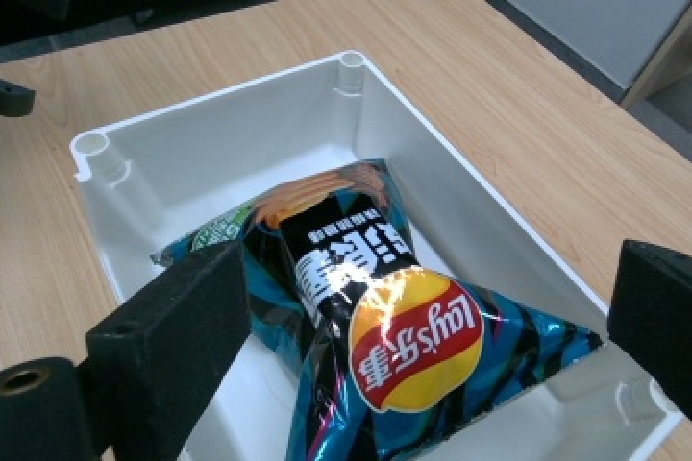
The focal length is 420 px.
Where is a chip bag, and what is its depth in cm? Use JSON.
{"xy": [371, 325], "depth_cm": 16.1}
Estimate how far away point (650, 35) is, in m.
1.21
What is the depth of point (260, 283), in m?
0.21
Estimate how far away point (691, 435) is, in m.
0.27
